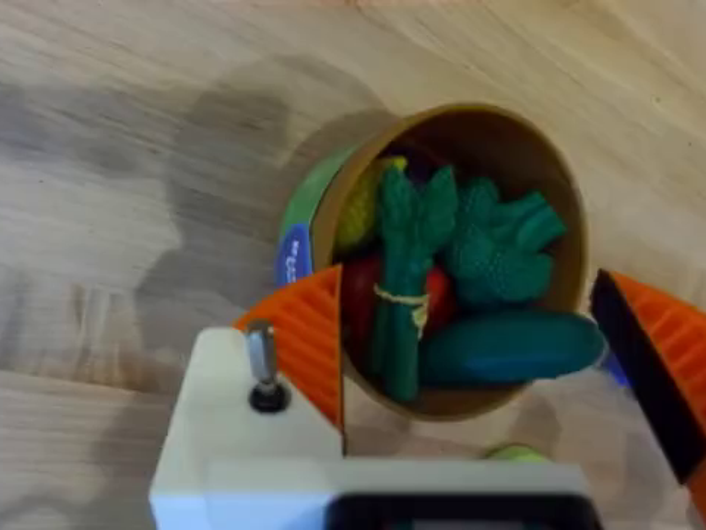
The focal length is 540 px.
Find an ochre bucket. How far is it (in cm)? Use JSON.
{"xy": [462, 134], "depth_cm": 25.4}
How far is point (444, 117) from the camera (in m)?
0.22
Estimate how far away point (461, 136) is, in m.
0.26
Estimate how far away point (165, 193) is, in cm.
26.3
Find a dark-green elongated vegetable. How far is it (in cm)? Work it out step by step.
Location: (514, 349)
Endpoints: (509, 312), (514, 381)
Apparent size = sqrt((514 - 509)^2 + (381 - 312)^2) = 69 px
Actual size ≈ 3.1 cm
Distance = focal length * actual size / apparent size = 540 * 3.1 / 69 = 24.3 cm
